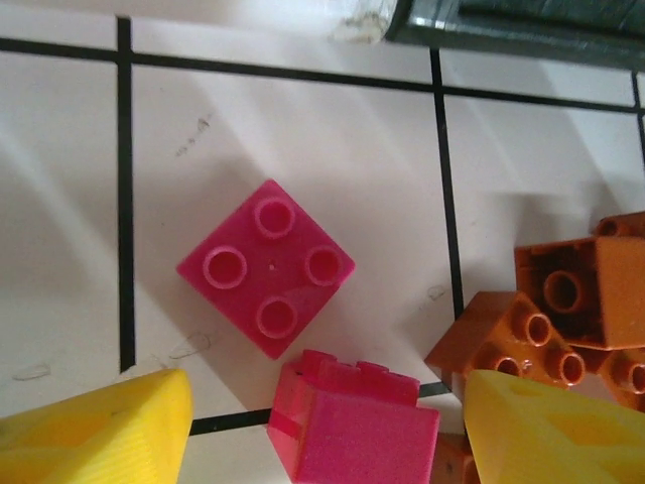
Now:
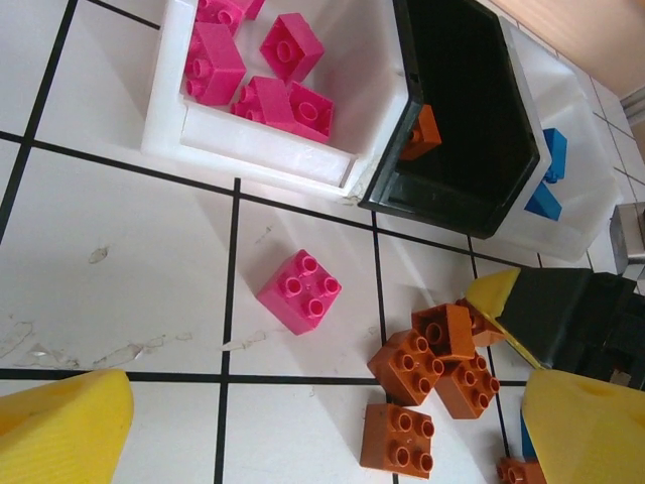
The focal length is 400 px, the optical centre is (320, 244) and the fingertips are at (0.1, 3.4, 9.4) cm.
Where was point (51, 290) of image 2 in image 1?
out of view
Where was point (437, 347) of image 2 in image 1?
[572, 320]
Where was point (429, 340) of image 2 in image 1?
[554, 308]
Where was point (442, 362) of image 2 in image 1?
[583, 357]
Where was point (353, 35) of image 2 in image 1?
out of view
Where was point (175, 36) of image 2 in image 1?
out of view
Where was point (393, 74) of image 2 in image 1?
out of view
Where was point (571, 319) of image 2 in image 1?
out of view
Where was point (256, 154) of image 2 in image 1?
out of view
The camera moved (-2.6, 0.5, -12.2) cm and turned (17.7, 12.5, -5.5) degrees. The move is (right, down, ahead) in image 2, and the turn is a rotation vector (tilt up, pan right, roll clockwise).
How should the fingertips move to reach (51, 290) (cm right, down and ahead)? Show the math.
In image 1: out of view, so can't triangulate
Estimated depth ≈ 16.4 cm
Right of the camera ≈ -11.2 cm
Down from the camera ≈ 1.9 cm
From the fingertips = (right, down, depth) - fingertips = (-11.2, 1.9, 16.4) - (0.1, 3.4, 9.4) = (-11.3, -1.5, 7.0) cm
Would closing now pinch that exact spot? no
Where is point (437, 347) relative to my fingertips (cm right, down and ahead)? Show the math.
In image 1: (572, 320)
Lens distortion: small
Corrected for the turn = (572, 320) rotated by (-17.7, -12.5, 5.5) degrees = (470, 465)
Disparity in y = 465 - 347 = 118 px
Pixels from centre = 465 - 244 = 221 px
Depth = (focal length × move down - pixels from centre × move ahead) / disparity = (400 × 0.5 - 221 × (-12.2)) / 118 = (200 - (-2696.2)) / 118 = 2896.2 / 118 = 24.5 cm
Right of the camera = (x - centre x) × depth / focal length = (437 - 320) × 24.5 / 400 = 7.2 cm
Down from the camera = (y - centre y) × depth / focal length = (347 - 244) × 24.5 / 400 = 6.3 cm
From the fingertips = (right, down, depth) - fingertips = (7.2, 6.3, 24.5) - (0.1, 3.4, 9.4) = (7.1, 2.9, 15.1) cm
Would closing now pinch that exact spot? no
